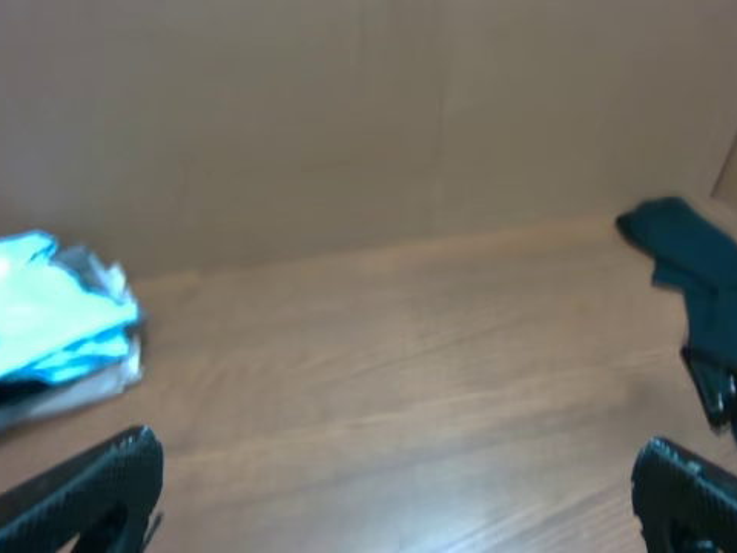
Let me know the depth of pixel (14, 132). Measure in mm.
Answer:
681 millimeters
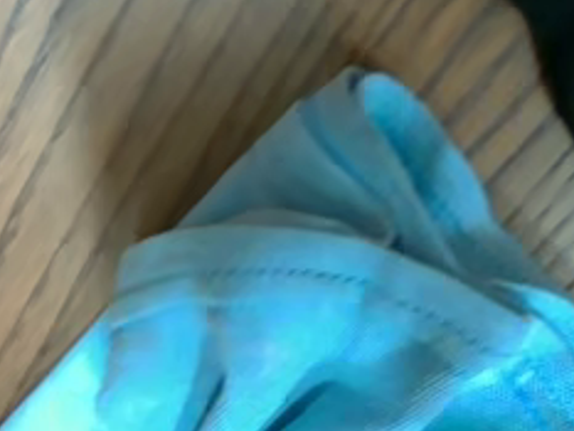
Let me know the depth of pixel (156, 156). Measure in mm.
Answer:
181 millimeters
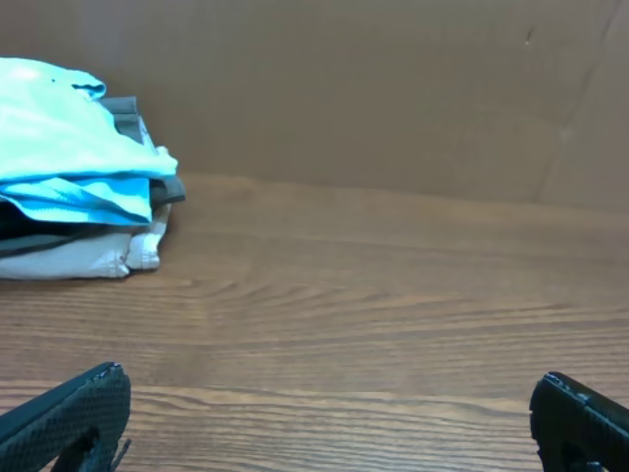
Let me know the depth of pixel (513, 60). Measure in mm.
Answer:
527 millimeters
